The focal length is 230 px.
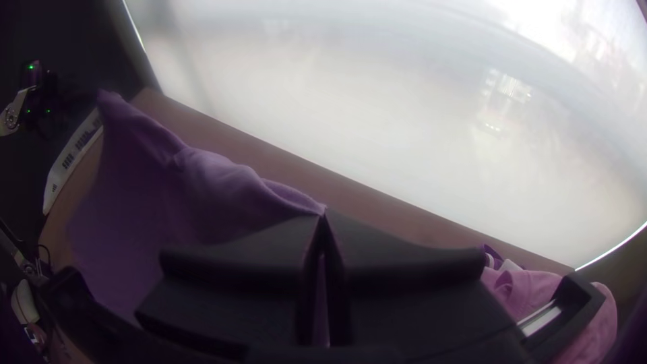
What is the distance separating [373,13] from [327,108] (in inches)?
7.72

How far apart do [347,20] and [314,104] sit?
0.581 ft

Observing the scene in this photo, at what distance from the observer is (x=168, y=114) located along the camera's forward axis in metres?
0.472

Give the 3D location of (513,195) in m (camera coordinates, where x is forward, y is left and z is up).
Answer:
(0.298, -0.328, -0.072)

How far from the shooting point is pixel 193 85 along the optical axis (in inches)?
25.79

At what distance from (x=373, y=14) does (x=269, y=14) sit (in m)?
0.193

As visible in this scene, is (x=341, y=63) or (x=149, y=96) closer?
(x=341, y=63)

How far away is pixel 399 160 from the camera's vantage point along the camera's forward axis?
0.399 meters

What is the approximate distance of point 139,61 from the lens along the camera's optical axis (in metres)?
0.856

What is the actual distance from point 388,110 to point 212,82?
1.595 feet

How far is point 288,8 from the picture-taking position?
12.72 inches

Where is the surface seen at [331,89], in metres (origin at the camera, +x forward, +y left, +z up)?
(0.389, -0.013, 0.111)

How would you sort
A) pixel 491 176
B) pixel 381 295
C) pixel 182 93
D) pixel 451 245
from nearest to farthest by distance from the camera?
pixel 381 295, pixel 451 245, pixel 491 176, pixel 182 93

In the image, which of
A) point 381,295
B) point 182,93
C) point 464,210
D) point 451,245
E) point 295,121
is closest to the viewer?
point 381,295

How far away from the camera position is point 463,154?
0.325 meters

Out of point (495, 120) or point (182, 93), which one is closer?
point (495, 120)

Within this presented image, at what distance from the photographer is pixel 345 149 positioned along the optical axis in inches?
17.92

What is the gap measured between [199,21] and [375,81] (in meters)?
0.466

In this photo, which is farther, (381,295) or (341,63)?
(341,63)

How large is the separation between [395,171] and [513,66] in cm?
28.0

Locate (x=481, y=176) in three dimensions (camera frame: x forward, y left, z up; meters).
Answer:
(0.321, -0.263, -0.037)

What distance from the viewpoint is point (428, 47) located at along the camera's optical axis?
10.20 inches

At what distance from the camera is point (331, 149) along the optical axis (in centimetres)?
47.6
